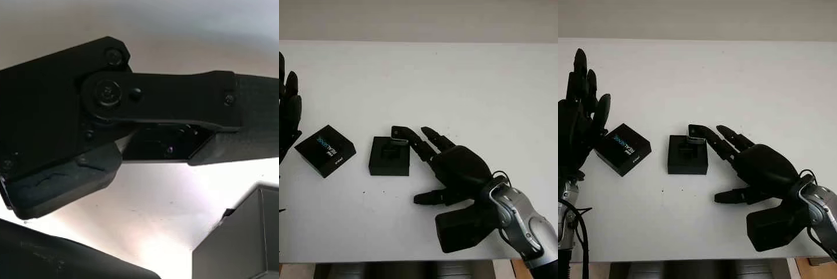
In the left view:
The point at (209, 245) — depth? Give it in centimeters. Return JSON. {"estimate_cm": 20.6}
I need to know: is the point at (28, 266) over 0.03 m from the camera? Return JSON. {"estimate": true}
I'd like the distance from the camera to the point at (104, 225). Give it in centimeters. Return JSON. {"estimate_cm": 20.5}
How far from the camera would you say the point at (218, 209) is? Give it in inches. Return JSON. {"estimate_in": 7.4}
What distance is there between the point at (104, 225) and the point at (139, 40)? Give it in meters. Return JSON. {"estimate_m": 0.116}
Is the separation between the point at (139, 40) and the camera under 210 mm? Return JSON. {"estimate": true}
